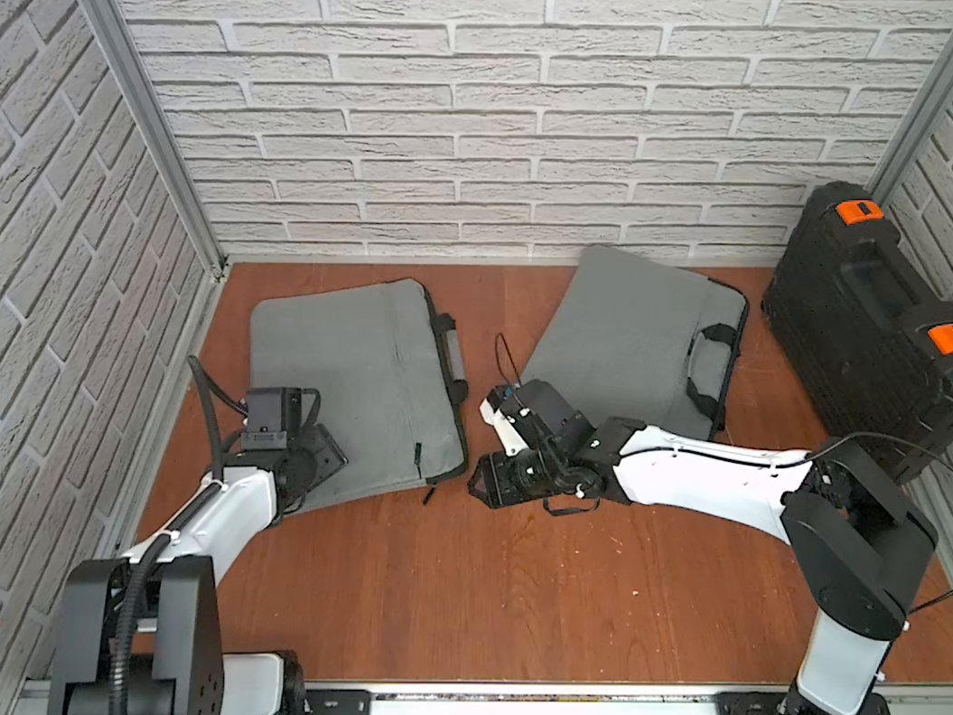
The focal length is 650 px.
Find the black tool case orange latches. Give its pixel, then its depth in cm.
(882, 360), 85.5 cm
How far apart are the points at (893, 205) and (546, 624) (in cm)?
89.4
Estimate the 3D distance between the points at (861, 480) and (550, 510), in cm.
35.4
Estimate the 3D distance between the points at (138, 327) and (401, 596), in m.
0.580
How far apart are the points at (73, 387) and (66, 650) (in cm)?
52.9
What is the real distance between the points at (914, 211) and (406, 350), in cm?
85.4
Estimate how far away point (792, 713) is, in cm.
68.9
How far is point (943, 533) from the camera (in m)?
0.962
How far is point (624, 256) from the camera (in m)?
1.248
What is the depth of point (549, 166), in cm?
111.6
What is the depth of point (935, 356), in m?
0.768
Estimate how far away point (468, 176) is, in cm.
113.6
